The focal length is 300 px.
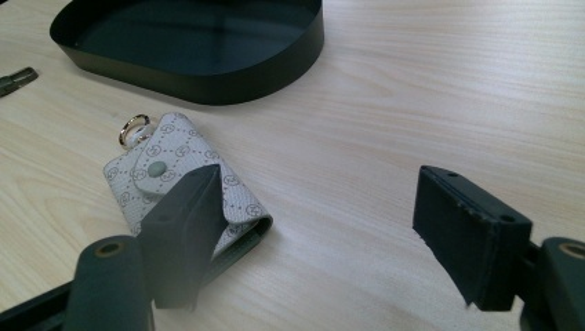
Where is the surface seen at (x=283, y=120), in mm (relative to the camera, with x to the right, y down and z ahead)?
(-6, -32, 213)

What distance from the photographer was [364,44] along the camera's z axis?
0.813 feet

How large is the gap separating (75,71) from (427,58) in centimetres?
33.0

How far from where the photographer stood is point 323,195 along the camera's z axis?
0.571 ft

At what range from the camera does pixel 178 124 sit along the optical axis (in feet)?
0.633

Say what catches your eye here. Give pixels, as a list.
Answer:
- metal ring [133, 128]

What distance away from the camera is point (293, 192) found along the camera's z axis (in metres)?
0.178

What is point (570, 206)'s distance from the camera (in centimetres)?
14.7

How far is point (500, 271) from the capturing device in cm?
6.7

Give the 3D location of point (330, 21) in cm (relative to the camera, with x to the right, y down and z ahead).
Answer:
(3.5, -13.3, 27.5)

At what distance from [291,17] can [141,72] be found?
14.4 centimetres

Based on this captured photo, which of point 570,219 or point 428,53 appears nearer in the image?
point 570,219

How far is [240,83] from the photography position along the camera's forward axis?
0.216 metres

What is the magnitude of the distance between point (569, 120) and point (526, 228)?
162mm

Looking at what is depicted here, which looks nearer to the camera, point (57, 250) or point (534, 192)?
point (534, 192)

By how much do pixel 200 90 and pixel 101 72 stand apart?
127mm

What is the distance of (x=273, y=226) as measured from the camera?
16.8cm

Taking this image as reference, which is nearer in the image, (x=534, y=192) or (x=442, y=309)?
(x=442, y=309)
